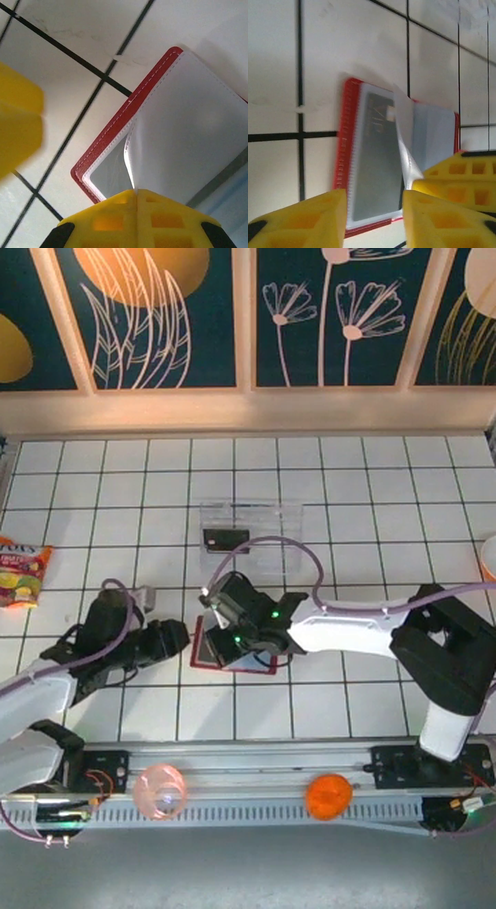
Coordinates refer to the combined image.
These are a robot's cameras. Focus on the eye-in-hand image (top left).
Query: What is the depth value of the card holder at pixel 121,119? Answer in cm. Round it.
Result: The card holder at pixel 121,119 lies at roughly 13 cm from the camera.
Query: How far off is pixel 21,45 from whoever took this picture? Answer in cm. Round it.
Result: Looking through the camera, pixel 21,45 is about 16 cm away.
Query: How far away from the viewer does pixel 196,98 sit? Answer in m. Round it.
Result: Pixel 196,98 lies at roughly 0.11 m from the camera.
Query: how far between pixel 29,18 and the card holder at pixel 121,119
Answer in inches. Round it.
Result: Straight-line distance, pixel 29,18 to the card holder at pixel 121,119: 4 in.
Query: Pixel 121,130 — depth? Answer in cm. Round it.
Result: Pixel 121,130 is at a depth of 13 cm.
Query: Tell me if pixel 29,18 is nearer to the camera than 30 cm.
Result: yes
